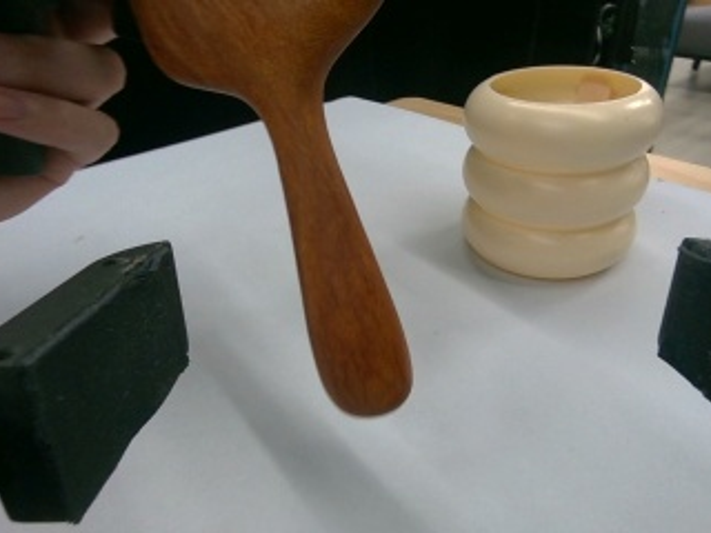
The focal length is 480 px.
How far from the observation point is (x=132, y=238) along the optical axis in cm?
36.1

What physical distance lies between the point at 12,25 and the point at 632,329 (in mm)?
286

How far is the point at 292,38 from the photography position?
131mm

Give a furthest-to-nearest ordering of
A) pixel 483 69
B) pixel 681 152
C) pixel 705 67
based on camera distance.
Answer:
pixel 705 67
pixel 681 152
pixel 483 69

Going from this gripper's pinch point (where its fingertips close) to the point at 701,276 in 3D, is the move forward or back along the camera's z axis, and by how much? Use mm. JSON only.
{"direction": "back", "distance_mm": 34}

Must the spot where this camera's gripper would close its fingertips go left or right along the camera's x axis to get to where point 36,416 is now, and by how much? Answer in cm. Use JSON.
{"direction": "left", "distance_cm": 5.3}

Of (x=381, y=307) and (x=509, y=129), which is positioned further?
(x=509, y=129)

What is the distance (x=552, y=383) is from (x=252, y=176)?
31.7cm

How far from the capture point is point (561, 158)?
0.227 meters

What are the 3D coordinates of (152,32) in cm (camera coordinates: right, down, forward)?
(-5.7, -6.6, 14.0)

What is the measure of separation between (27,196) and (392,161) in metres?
0.296

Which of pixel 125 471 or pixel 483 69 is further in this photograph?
pixel 483 69

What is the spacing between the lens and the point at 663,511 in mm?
159

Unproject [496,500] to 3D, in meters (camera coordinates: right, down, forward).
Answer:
(0.051, 0.084, 0.170)

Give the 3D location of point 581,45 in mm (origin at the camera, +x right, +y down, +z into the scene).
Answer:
(627, -615, 1294)

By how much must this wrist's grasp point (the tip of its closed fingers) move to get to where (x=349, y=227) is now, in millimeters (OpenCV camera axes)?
(-18, -18, 30)

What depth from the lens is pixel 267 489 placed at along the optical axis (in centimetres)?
18.4

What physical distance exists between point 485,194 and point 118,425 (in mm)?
226

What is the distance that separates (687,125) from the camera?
7.732 ft

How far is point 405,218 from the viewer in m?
0.348

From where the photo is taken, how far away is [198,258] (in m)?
0.329

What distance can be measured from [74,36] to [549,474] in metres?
0.258

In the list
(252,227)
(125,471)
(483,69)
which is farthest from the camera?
(483,69)

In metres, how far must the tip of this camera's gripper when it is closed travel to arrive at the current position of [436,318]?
0.147

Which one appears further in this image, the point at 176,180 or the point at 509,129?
the point at 176,180

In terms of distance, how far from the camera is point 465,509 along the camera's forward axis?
6.63 inches
